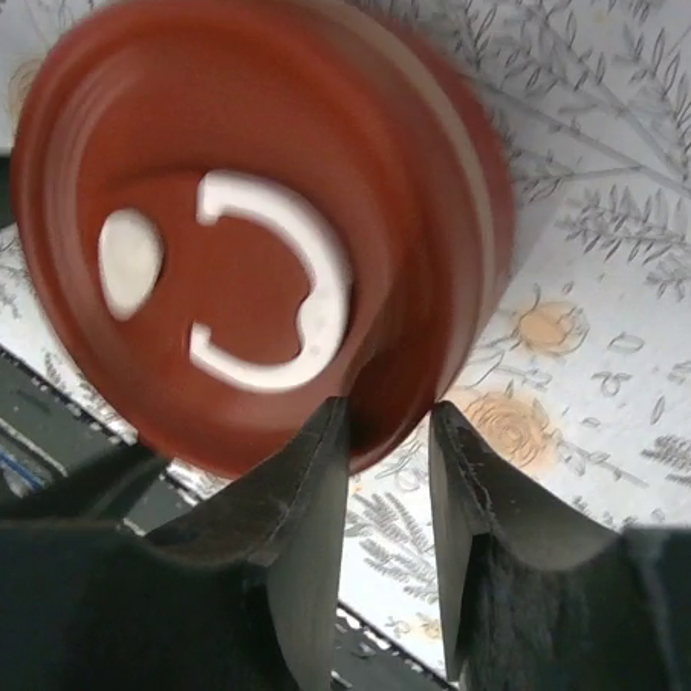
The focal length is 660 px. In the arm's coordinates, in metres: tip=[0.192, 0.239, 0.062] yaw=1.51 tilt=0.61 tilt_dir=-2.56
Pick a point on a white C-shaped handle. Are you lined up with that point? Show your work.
White C-shaped handle: at (236, 194)
Going straight down, the gripper lands at: (389, 413)
Gap right in the image ~ -0.029 m
Gap up in the image ~ 0.049 m
Image right, in the arm's axes = (cos(yaw), sin(yaw)) = (cos(1.51), sin(1.51)) = (0.061, 0.998)
Image up, in the arm's axes = (-sin(yaw), cos(yaw)) = (-0.998, 0.061)
Move = gap right * image right + gap up * image up = -0.029 * (0.061, 0.998) + 0.049 * (-0.998, 0.061) = (-0.051, -0.026) m
New position = tip + move = (0.192, 0.239) + (-0.051, -0.026) = (0.141, 0.213) m
Distance to move = sqrt((-0.051)**2 + (-0.026)**2) = 0.057 m
Lined up (within 0.02 m)? 0.057 >= 0.02, so no
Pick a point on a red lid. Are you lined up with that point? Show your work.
Red lid: at (231, 86)
Going straight down, the gripper lands at: (389, 413)
Gap right in the image ~ -0.029 m
Gap up in the image ~ 0.069 m
Image right, in the arm's axes = (cos(yaw), sin(yaw)) = (cos(1.51), sin(1.51)) = (0.061, 0.998)
Image up, in the arm's axes = (-sin(yaw), cos(yaw)) = (-0.998, 0.061)
Move = gap right * image right + gap up * image up = -0.029 * (0.061, 0.998) + 0.069 * (-0.998, 0.061) = (-0.071, -0.025) m
New position = tip + move = (0.192, 0.239) + (-0.071, -0.025) = (0.121, 0.214) m
Distance to move = sqrt((-0.071)**2 + (-0.025)**2) = 0.075 m
Lined up (within 0.02 m)? 0.075 >= 0.02, so no
